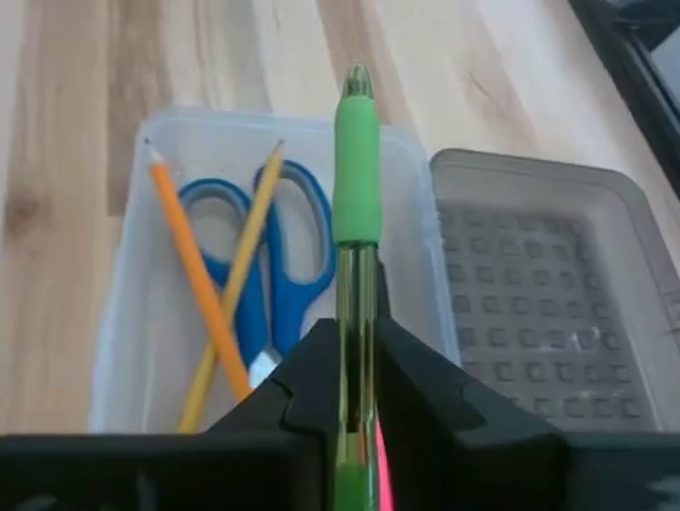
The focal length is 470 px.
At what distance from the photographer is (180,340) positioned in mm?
195

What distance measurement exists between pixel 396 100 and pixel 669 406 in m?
0.220

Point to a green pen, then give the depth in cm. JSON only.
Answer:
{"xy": [357, 140], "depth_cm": 10.5}

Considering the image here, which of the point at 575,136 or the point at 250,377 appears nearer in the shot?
the point at 250,377

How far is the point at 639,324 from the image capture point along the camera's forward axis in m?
0.254

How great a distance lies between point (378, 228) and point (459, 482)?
0.190 ft

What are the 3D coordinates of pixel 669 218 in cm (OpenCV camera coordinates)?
(21.4, -2.4, 31.8)

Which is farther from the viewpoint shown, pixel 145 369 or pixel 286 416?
pixel 145 369

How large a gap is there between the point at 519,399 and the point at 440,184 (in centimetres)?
11.3

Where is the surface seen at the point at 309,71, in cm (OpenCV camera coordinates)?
(-1.9, -11.3, 28.6)

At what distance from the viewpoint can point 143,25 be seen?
26.5 centimetres

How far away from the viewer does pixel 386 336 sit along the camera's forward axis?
0.096m

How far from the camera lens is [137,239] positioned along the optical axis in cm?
19.1

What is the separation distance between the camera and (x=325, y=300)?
0.689 ft

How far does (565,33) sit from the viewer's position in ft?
1.248

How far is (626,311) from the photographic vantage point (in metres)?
0.258

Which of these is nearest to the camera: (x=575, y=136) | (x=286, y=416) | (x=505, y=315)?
(x=286, y=416)
